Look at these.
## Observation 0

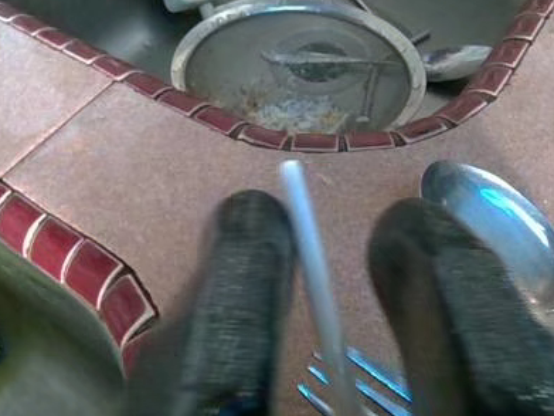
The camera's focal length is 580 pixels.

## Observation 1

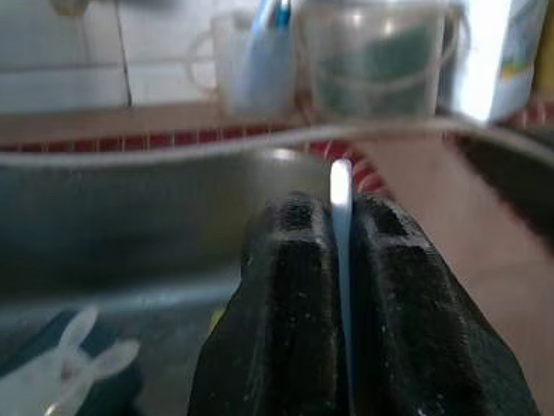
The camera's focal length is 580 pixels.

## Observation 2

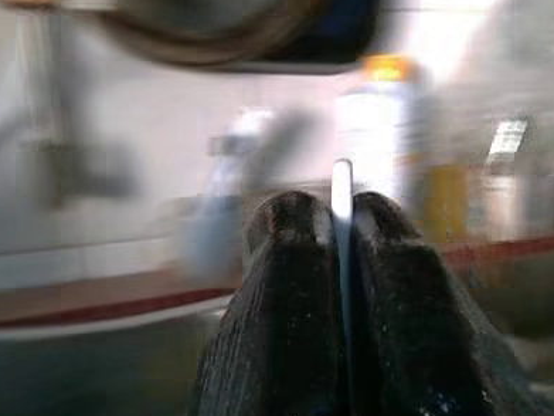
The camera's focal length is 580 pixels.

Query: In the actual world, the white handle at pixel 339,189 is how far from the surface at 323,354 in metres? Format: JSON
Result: {"result_m": 0.04}
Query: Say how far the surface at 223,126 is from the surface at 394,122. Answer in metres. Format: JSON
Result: {"result_m": 0.18}
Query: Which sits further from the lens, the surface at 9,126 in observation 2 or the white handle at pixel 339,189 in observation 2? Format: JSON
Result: {"result": "surface at 9,126 in observation 2"}
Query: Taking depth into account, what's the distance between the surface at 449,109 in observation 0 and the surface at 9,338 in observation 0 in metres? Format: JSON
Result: {"result_m": 0.28}
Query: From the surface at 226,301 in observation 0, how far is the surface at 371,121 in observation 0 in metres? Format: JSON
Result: {"result_m": 0.38}
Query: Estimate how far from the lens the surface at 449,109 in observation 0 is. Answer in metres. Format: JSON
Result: {"result_m": 0.22}
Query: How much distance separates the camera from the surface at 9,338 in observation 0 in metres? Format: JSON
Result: {"result_m": 0.34}
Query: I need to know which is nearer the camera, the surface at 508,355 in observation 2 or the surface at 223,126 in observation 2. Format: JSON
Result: {"result": "surface at 508,355 in observation 2"}
